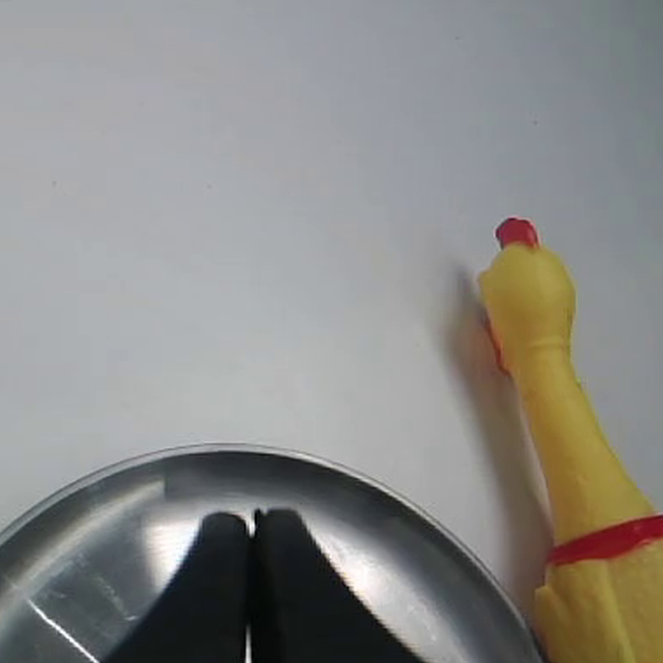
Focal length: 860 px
TCP approach distance the plate at (56, 578) ... 6.8 in
left or right from the fingertips to the plate at (56, 578) ... left
